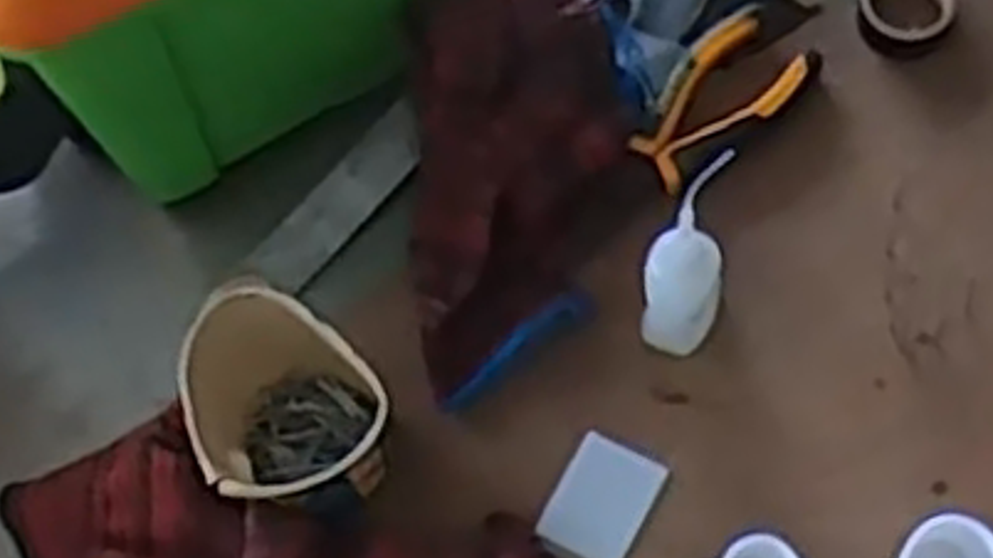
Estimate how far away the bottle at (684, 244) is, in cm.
65.4
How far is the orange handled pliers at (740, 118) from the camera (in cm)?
72.0
